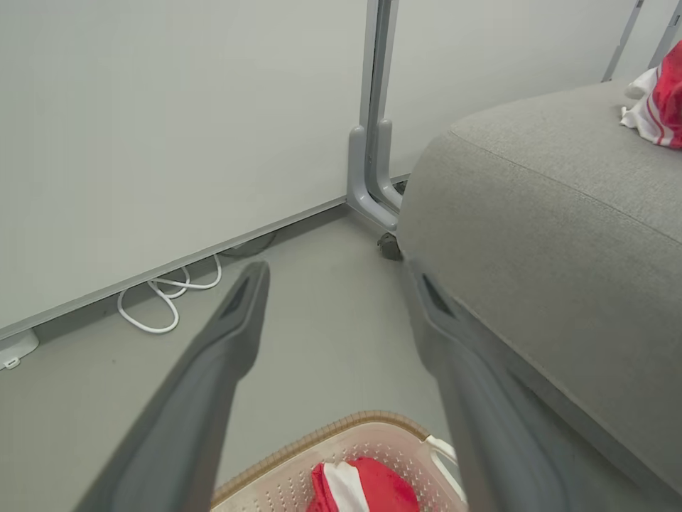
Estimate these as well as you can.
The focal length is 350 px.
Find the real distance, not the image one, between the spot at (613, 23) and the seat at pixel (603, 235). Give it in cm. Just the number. 130.4
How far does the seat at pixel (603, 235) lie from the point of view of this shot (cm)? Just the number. 33.5
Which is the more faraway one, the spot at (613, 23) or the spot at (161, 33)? spot at (613, 23)
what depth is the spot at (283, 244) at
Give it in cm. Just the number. 81.0
